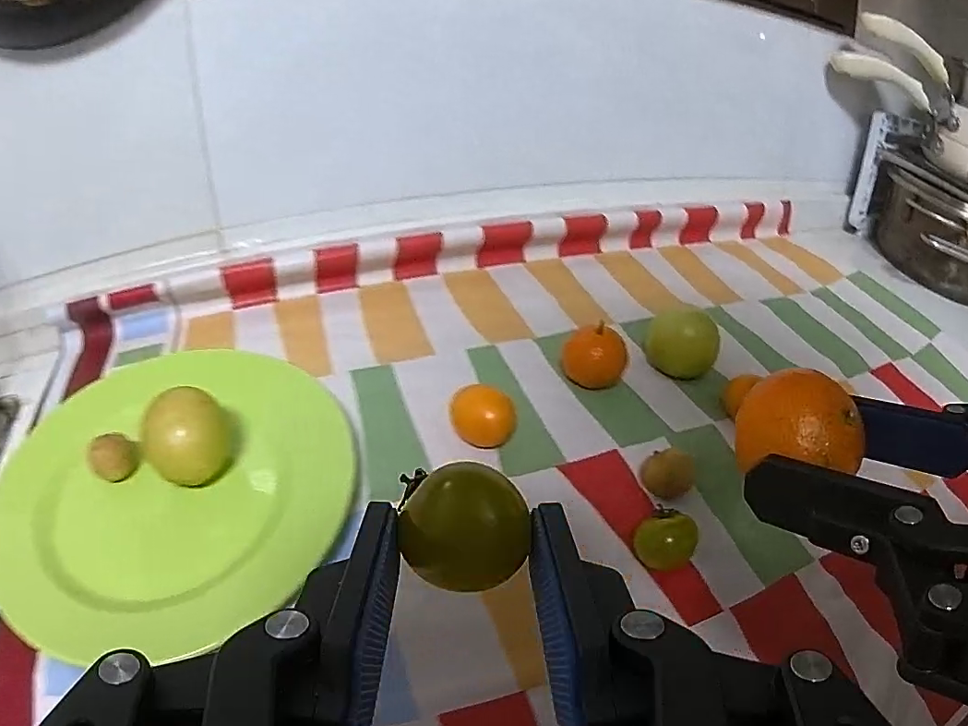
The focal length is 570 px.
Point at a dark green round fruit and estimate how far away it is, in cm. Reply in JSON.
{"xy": [465, 528], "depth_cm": 11.0}
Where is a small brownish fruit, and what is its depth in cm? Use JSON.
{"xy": [112, 456], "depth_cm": 26.2}
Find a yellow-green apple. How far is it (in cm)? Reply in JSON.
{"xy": [188, 438], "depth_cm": 25.4}
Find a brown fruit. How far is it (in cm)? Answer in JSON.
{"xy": [668, 473], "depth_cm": 26.4}
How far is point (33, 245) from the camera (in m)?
0.350
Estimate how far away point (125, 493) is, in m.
0.265
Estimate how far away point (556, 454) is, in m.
0.301
